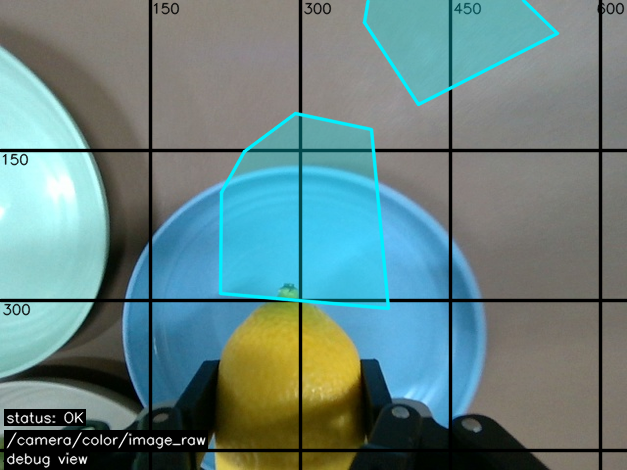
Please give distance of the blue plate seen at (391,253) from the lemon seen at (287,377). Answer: Around 10.4 centimetres
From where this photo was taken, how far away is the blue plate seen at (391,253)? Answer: Around 21.0 centimetres
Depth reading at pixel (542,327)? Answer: Around 23.3 centimetres
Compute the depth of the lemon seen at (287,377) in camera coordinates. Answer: Around 12.8 centimetres
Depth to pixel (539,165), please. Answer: Around 21.2 centimetres
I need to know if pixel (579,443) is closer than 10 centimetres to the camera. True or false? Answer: False
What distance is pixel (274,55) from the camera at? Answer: Around 20.4 centimetres
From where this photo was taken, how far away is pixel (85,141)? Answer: Around 21.7 centimetres
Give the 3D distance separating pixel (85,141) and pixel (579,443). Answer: Around 36.5 centimetres
